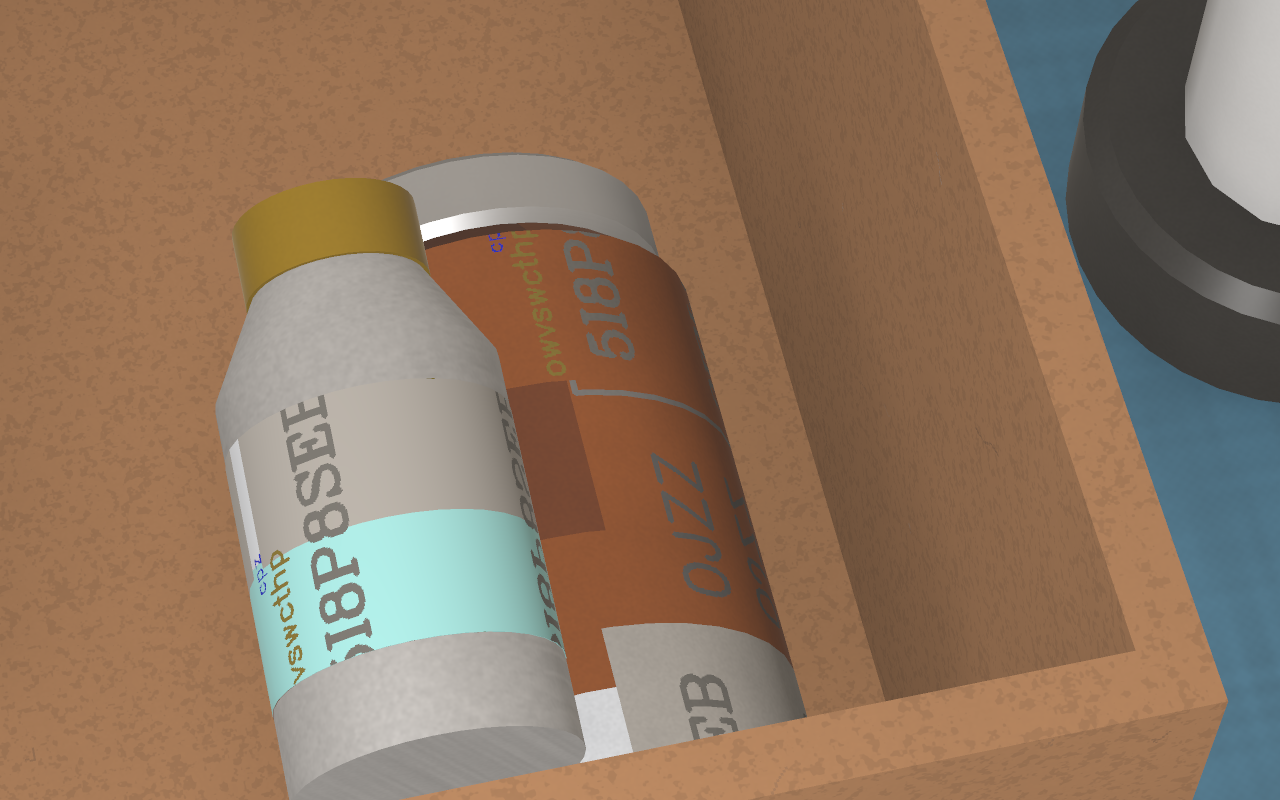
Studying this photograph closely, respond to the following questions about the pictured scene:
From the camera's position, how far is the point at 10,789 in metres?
0.674

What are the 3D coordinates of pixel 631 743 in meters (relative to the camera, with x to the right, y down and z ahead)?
(-0.001, 0.054, 0.598)

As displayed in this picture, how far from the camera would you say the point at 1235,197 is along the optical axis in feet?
2.314

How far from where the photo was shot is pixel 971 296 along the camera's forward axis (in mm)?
562

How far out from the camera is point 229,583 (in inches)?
27.41

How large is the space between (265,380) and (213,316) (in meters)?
0.146

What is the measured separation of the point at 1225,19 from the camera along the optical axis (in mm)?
677

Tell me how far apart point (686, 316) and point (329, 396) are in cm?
10.5

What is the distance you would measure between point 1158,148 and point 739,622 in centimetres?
14.7

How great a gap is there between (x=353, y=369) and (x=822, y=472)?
0.151 metres

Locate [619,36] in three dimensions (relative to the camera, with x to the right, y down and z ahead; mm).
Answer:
(-4, -73, 761)

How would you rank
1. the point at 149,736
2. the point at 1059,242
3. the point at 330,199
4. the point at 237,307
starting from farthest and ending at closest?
the point at 237,307
the point at 149,736
the point at 330,199
the point at 1059,242

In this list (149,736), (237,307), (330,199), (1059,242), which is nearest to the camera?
(1059,242)

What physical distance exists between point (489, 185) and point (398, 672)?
0.403 ft

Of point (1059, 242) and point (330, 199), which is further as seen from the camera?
point (330, 199)

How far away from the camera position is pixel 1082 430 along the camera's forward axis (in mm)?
524

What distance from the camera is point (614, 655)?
60.6 centimetres

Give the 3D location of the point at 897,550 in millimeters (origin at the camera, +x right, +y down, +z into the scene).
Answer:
(44, 26, 651)

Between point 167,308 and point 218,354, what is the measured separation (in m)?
0.014

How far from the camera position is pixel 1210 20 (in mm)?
689

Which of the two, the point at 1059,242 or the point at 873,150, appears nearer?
the point at 1059,242

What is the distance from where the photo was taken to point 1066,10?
771 millimetres
